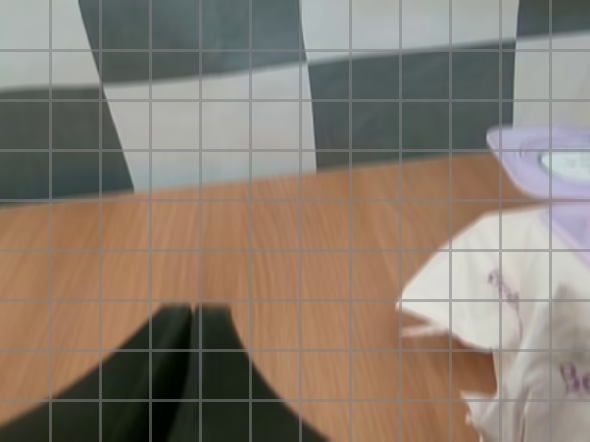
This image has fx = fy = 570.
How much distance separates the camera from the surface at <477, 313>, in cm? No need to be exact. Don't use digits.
twenty-four centimetres

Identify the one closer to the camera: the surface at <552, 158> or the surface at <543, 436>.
the surface at <543, 436>

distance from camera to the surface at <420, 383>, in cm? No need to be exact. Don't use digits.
twenty-eight centimetres

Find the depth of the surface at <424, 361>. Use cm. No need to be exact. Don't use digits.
twenty-nine centimetres

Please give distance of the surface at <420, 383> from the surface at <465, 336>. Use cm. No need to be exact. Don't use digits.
five centimetres

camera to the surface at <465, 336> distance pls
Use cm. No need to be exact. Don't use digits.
twenty-four centimetres

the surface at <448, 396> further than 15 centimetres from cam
yep

